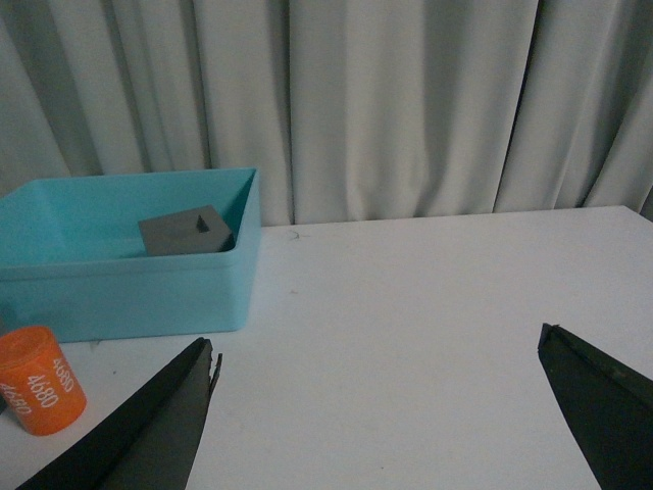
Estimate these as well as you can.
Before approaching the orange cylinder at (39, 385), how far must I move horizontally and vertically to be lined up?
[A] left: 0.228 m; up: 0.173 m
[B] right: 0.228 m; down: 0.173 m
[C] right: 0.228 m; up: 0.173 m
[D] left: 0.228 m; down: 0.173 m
D
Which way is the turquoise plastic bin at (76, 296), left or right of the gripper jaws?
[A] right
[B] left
B
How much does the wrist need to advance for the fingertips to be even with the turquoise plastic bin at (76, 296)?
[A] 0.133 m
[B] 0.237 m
B
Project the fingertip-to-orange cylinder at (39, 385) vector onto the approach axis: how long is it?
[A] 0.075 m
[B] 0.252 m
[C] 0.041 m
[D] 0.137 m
D
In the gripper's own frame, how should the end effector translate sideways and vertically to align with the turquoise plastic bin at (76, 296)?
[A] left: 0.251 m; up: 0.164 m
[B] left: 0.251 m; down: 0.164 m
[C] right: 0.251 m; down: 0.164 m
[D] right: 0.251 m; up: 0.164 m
B
